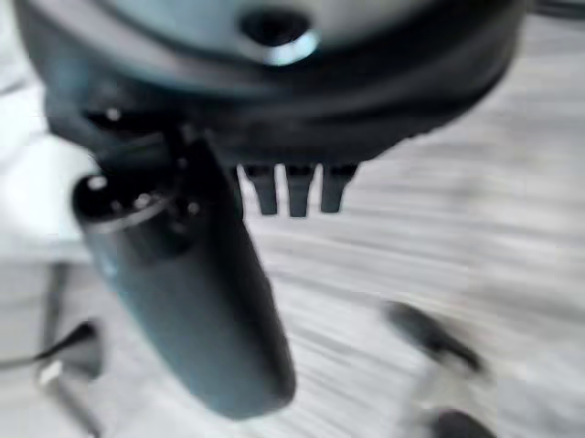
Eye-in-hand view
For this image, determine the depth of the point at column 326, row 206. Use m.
0.139 meters
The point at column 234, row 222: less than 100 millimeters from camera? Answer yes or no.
yes
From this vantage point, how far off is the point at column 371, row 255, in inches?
24.8 inches
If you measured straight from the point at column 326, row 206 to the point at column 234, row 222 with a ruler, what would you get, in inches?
2.6 inches
